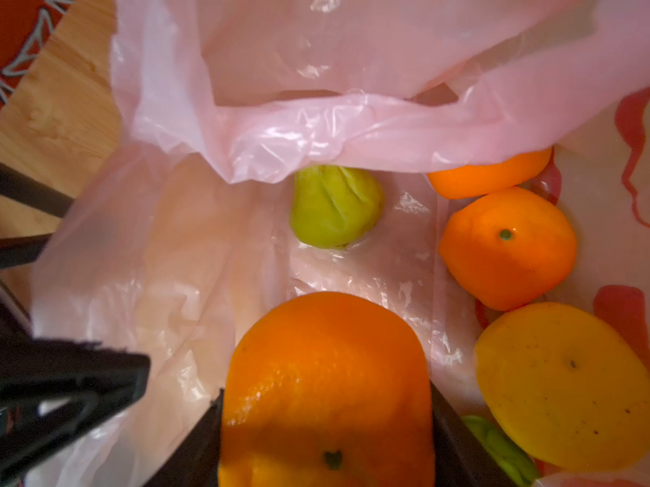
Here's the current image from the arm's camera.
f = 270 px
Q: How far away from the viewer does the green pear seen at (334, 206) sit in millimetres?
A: approx. 181 mm
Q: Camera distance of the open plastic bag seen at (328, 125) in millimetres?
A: approx. 85 mm
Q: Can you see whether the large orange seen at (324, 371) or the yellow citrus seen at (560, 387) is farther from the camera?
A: the yellow citrus
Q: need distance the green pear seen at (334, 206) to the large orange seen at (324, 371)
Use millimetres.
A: approx. 118 mm
